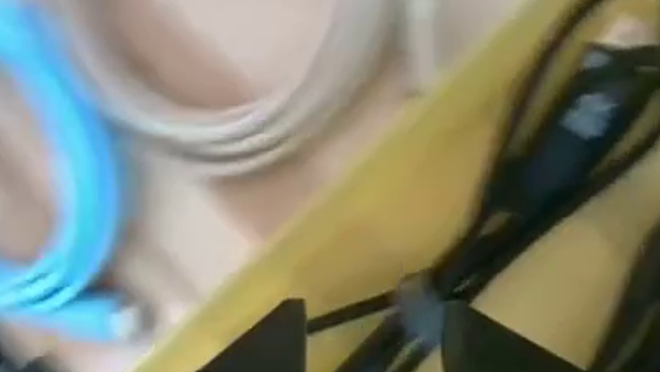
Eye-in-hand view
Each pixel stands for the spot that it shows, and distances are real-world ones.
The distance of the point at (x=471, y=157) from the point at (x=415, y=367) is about 3 inches.
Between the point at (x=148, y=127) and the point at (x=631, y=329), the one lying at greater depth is the point at (x=148, y=127).
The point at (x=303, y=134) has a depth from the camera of 8 inches.
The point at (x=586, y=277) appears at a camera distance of 7 inches.
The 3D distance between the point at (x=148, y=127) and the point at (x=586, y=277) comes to 6 inches.
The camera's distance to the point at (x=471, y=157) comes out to 7 inches.
